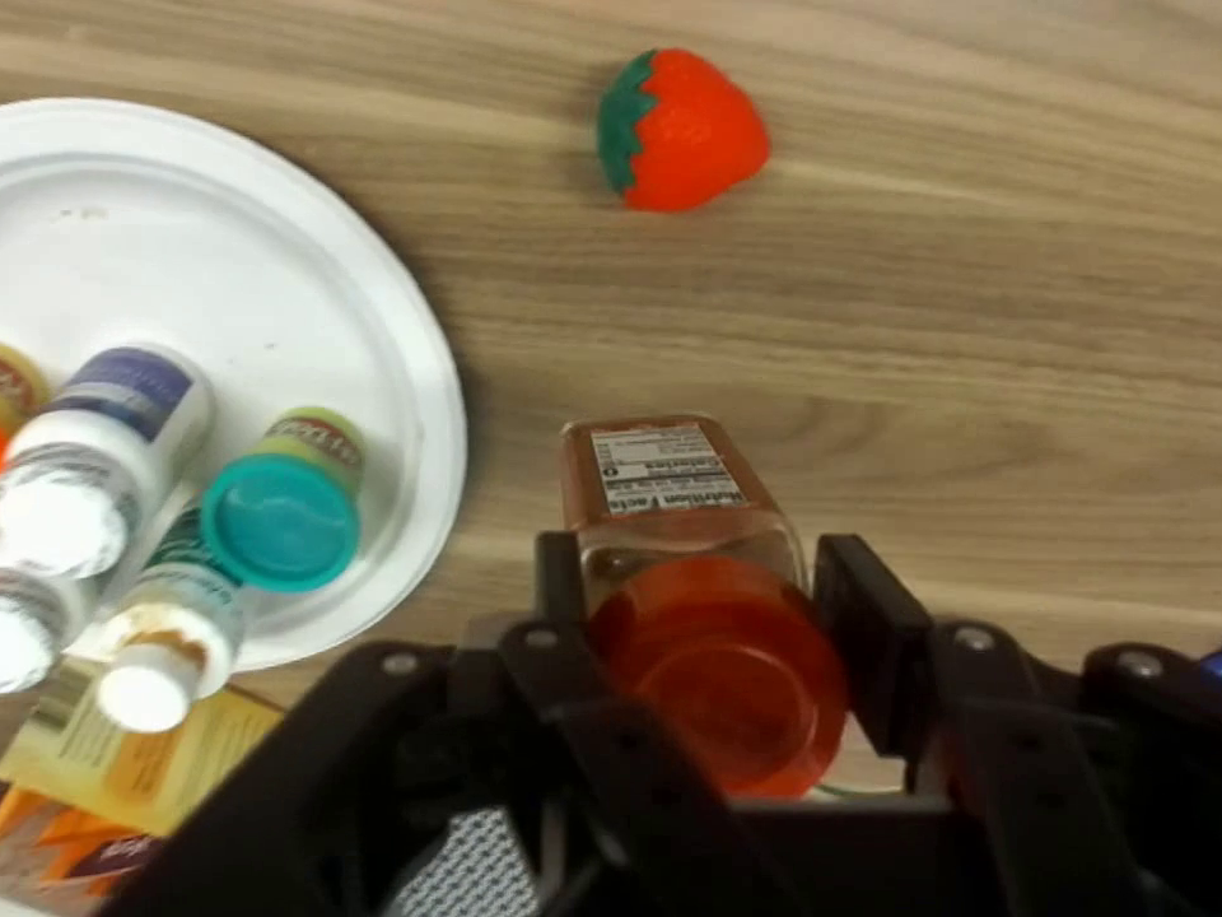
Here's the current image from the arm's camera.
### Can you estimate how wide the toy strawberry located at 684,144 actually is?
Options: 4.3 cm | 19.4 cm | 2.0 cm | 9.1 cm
4.3 cm

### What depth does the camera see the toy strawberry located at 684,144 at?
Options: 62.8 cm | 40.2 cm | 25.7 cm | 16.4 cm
25.7 cm

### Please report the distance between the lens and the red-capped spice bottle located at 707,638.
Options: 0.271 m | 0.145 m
0.145 m

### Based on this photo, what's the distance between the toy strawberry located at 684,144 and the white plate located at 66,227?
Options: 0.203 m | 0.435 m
0.203 m

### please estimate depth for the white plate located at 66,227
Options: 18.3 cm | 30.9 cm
30.9 cm

